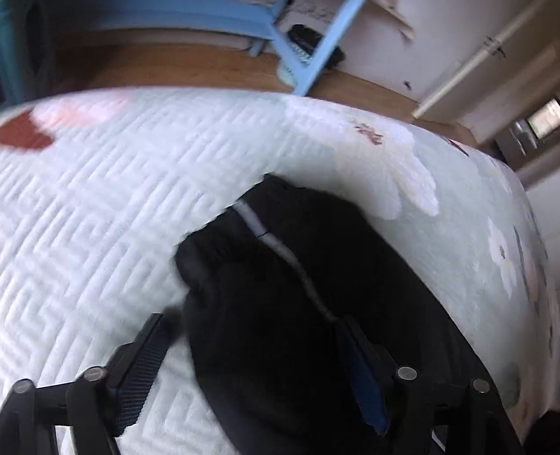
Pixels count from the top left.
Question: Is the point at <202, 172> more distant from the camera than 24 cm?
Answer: No.

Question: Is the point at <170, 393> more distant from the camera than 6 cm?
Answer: Yes.

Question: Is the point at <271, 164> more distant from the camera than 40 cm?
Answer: No.

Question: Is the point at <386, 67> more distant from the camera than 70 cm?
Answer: Yes.

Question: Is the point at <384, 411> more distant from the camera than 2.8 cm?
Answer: Yes.

